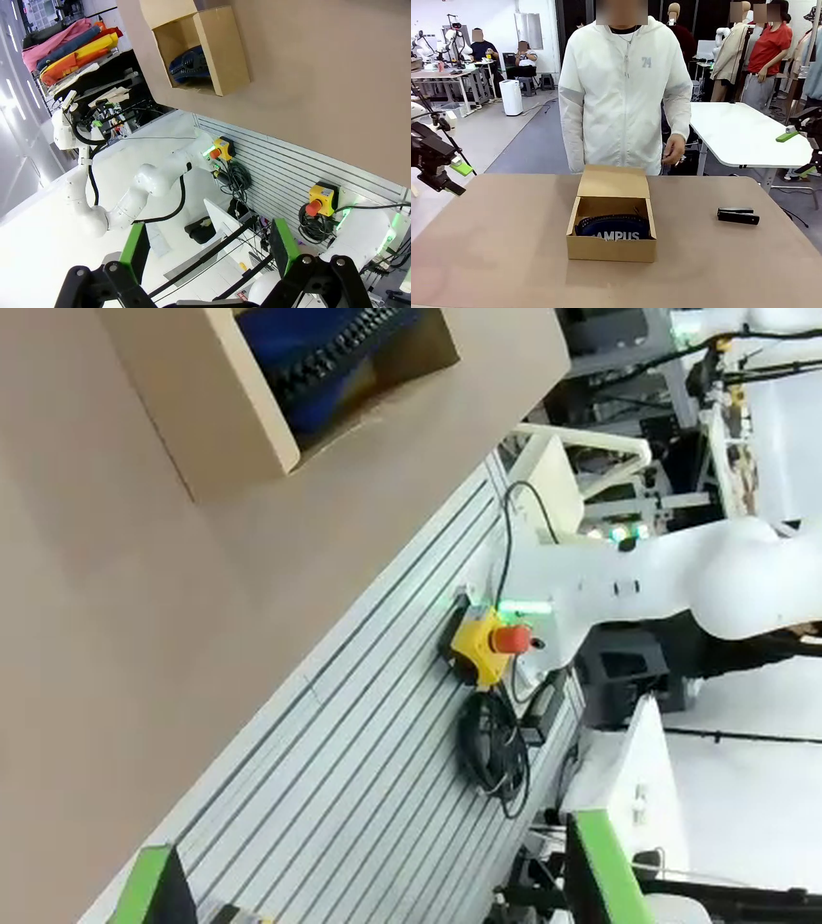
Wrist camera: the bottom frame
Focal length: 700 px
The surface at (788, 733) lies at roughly 286 centimetres from the camera.
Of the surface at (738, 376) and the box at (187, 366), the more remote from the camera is the surface at (738, 376).
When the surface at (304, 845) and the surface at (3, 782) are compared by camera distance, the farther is the surface at (304, 845).
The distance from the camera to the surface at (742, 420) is 257 centimetres.
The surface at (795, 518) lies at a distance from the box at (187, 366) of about 246 centimetres.
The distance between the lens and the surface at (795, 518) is 227 centimetres.
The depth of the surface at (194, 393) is 37 centimetres.
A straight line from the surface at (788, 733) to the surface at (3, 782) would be 324 centimetres long.
